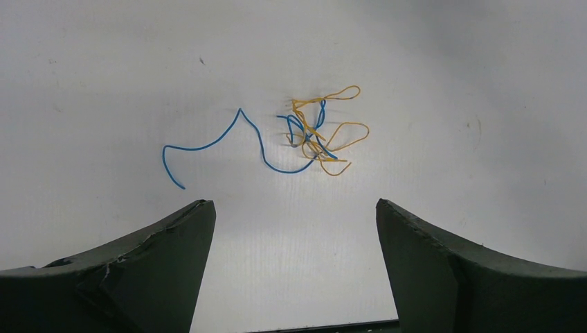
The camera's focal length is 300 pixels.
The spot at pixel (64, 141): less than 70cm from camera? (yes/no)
Yes.
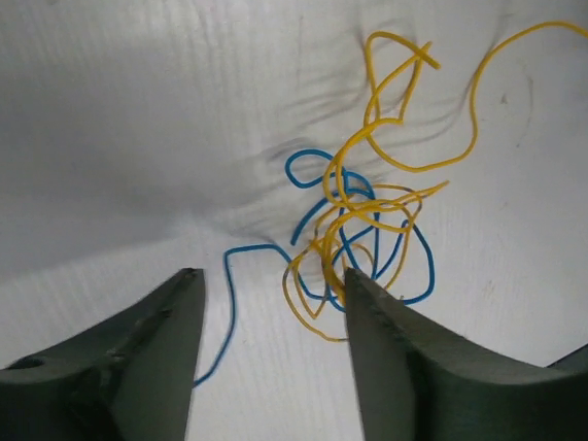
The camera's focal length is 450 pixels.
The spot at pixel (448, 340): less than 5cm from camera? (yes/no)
No.
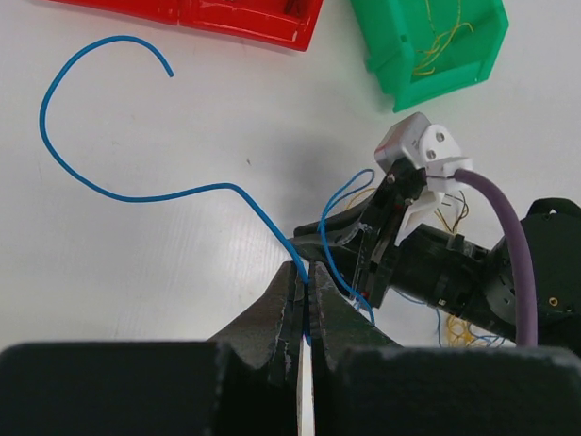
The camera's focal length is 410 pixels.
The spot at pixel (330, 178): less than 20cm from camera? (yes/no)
No.
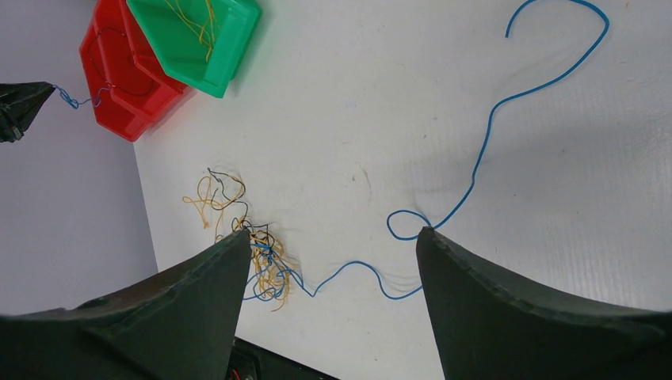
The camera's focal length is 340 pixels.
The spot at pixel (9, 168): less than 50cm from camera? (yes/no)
No.
